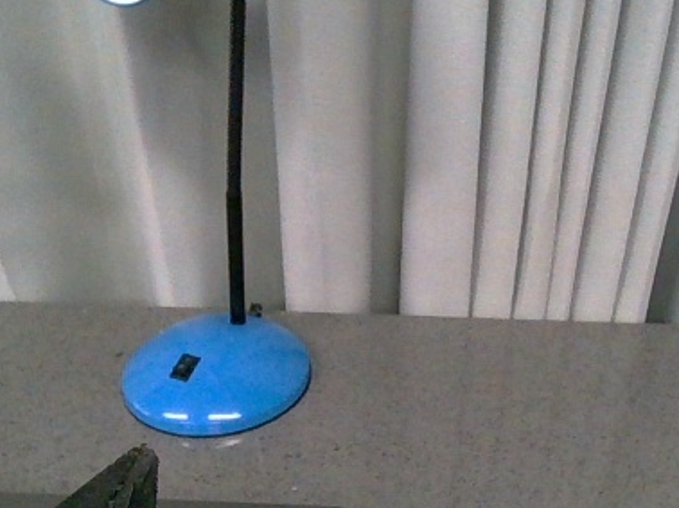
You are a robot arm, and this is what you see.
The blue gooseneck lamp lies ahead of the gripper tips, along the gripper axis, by 34.3 cm.
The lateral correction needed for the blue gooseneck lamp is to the left.
